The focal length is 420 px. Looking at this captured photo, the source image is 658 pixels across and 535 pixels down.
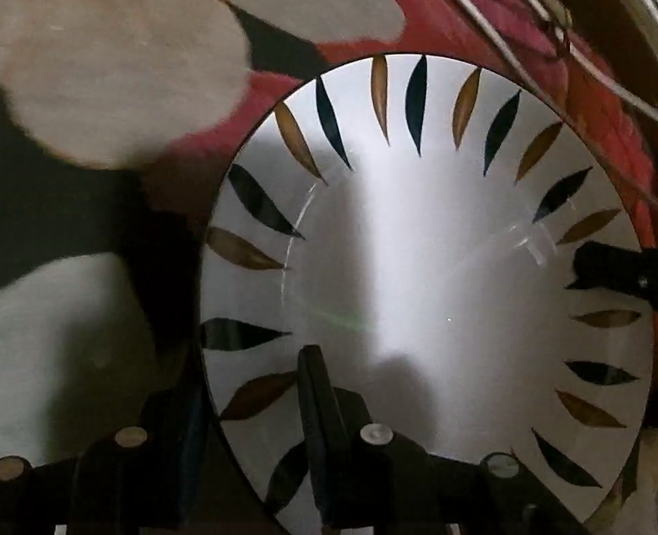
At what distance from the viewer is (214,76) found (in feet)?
0.503

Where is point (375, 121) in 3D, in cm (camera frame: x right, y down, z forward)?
(1.9, -5.5, 15.1)

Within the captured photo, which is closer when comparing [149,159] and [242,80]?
[149,159]

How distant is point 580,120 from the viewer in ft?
0.954

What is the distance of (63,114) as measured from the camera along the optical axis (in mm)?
124

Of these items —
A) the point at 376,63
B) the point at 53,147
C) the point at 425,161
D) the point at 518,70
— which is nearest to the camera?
the point at 53,147

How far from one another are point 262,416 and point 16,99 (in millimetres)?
144

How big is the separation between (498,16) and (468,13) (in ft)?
0.152

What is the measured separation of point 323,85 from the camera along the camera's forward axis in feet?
0.438

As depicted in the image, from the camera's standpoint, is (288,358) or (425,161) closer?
(288,358)

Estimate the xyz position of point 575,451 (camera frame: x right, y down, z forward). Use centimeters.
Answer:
(10.9, 7.8, 14.4)

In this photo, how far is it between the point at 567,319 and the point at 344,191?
120mm

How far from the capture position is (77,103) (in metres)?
0.127

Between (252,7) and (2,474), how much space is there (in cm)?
20.3

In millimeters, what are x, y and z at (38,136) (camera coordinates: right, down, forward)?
(-103, -47, 118)

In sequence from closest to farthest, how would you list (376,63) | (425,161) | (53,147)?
(53,147)
(376,63)
(425,161)

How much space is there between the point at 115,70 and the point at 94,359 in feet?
0.363

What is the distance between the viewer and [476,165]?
171 mm

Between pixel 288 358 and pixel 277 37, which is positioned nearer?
pixel 288 358

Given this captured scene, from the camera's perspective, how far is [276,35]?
0.562ft

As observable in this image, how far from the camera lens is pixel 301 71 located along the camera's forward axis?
17.2 centimetres

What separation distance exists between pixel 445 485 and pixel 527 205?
144mm

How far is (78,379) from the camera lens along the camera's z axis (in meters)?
0.112
